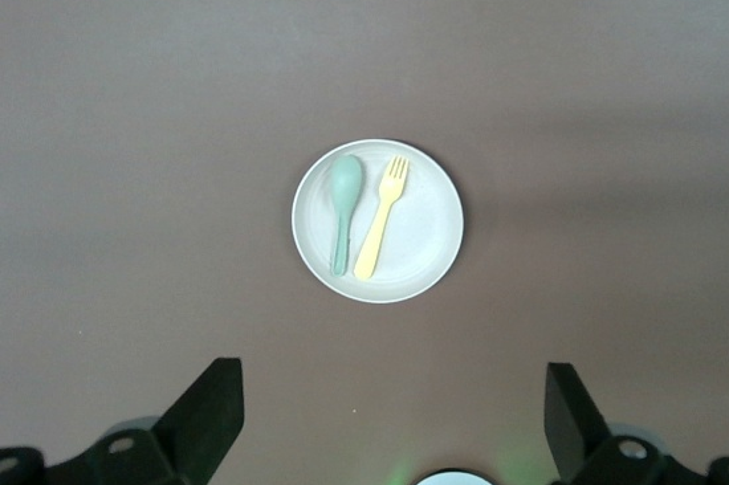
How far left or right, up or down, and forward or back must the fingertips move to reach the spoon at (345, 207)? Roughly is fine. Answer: That's 9 centimetres left, 1 centimetre up and 44 centimetres forward.
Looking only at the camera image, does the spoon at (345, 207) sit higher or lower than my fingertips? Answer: In the camera image, the spoon at (345, 207) appears higher than the fingertips.
